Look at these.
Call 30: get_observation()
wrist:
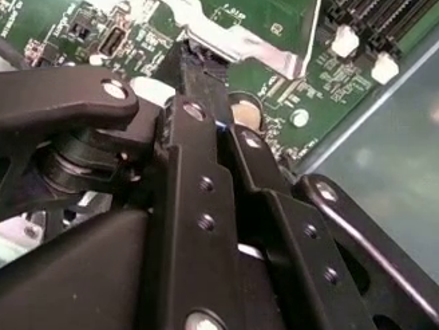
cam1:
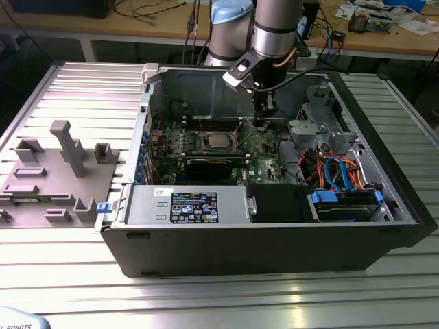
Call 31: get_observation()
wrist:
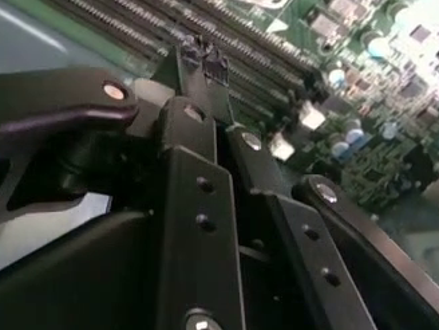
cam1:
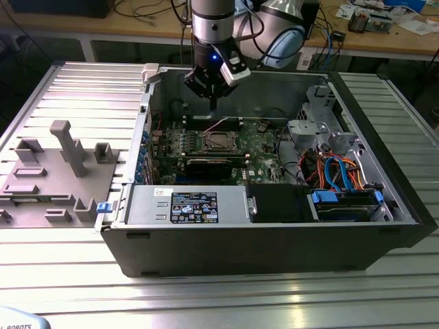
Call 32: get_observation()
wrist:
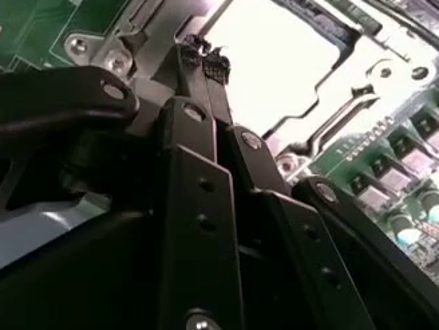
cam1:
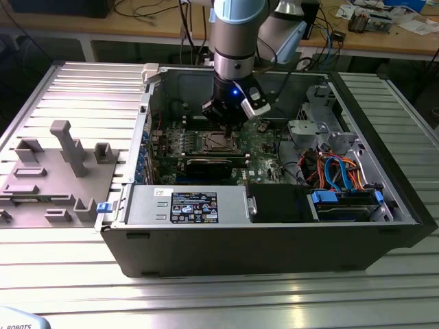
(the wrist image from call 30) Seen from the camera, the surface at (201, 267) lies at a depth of 0.08 meters.
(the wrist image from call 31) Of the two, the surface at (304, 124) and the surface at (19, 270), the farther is the surface at (304, 124).
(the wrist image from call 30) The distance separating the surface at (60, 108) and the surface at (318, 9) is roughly 0.13 meters.
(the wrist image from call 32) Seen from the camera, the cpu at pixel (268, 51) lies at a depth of 0.16 meters.
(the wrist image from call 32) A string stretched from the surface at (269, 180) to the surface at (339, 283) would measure 0.03 meters.
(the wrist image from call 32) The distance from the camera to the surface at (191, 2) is 0.15 meters.
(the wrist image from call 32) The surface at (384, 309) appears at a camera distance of 0.11 meters.
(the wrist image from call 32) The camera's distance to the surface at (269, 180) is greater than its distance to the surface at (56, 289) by 0.05 meters.
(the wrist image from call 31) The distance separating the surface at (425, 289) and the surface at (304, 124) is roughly 0.13 meters.
